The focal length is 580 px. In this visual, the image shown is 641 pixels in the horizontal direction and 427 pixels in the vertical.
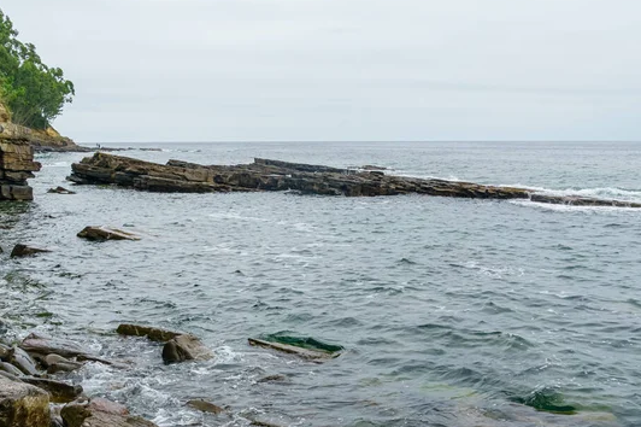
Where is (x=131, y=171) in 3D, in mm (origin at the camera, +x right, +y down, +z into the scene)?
(-18966, -4180, 58804)

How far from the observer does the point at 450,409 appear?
11.4 meters

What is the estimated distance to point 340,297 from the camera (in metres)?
20.2

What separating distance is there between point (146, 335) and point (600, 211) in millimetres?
39858

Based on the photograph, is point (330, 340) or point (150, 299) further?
point (150, 299)

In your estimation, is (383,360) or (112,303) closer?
(383,360)

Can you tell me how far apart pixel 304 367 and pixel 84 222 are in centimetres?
2660

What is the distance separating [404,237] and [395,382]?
21.1 m

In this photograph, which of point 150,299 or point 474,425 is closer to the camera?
point 474,425

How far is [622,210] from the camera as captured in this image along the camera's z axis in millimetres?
45675

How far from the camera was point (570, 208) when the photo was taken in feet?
155

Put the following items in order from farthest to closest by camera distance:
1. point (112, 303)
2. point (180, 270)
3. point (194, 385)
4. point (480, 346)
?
1. point (180, 270)
2. point (112, 303)
3. point (480, 346)
4. point (194, 385)

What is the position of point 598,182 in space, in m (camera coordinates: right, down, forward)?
(34.41, -3.80, 71.70)

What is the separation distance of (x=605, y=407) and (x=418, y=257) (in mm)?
16075

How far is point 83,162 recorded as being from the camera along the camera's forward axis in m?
61.4

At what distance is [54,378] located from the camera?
477 inches

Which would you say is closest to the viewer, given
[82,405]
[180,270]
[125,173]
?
[82,405]

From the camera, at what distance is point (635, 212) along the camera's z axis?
145 feet

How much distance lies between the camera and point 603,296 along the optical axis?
2002 centimetres

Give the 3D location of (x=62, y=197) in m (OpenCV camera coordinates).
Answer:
(-21.39, -1.34, 48.46)

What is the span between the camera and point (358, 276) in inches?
920

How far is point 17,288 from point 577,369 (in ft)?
57.2

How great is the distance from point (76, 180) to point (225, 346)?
2006 inches
